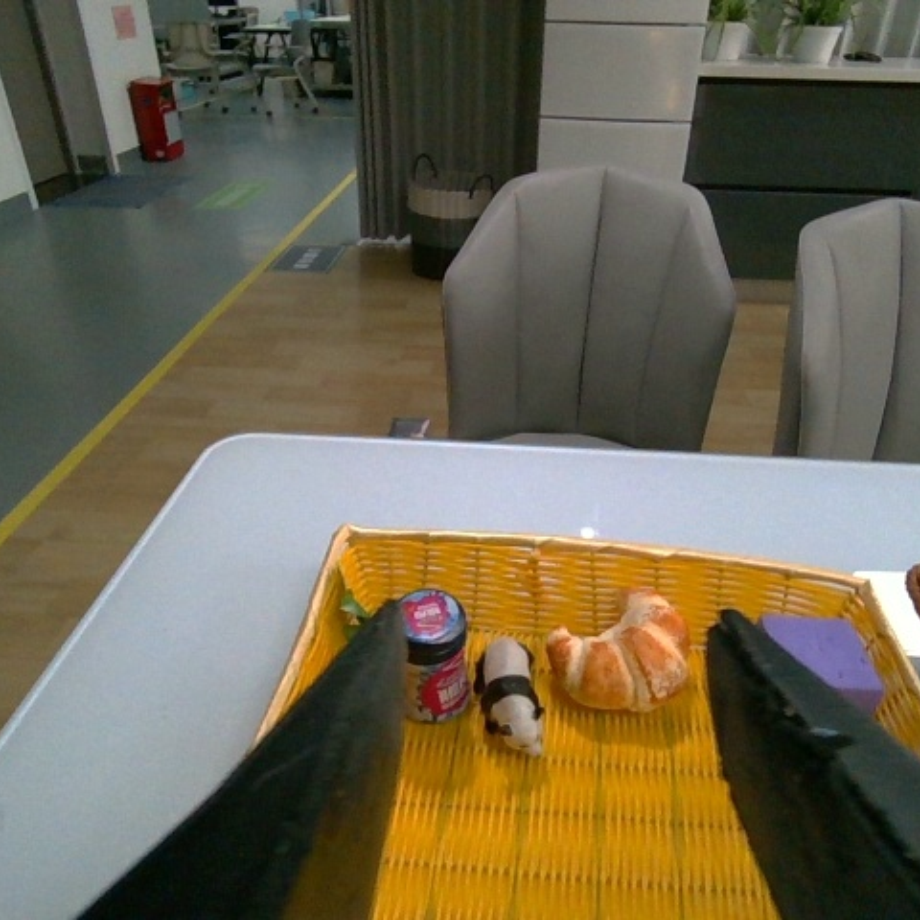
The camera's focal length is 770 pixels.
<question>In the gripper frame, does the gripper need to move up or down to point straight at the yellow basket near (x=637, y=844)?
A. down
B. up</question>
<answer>A. down</answer>
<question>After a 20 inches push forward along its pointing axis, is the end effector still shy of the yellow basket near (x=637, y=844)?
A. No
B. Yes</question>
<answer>A. No</answer>
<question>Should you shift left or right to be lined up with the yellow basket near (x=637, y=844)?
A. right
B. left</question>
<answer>A. right</answer>
